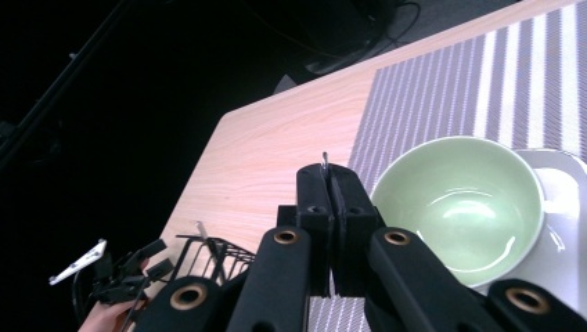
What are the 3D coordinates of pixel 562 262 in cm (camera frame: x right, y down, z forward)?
(18.9, 6.7, 20.9)

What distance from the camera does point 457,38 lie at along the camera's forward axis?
38.9 cm

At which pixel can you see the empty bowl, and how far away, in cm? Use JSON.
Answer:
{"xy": [460, 208], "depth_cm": 26.4}

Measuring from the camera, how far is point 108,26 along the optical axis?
3.654 ft

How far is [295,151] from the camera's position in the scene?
50.8cm

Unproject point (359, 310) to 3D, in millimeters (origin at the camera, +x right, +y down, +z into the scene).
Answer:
(64, 141, 292)

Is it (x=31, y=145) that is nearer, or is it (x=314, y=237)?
(x=314, y=237)

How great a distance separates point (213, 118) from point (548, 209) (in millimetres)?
1388

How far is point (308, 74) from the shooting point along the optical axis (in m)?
1.800

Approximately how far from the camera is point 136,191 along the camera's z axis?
3.925ft

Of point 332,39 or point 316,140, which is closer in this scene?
point 316,140

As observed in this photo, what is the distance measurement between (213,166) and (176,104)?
0.756m

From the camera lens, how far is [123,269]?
20.73 inches

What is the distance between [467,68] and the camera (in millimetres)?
354

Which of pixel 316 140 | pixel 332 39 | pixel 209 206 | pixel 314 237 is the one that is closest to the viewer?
pixel 314 237

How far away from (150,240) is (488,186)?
126.1 centimetres

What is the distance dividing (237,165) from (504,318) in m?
0.596

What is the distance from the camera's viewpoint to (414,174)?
0.268 meters
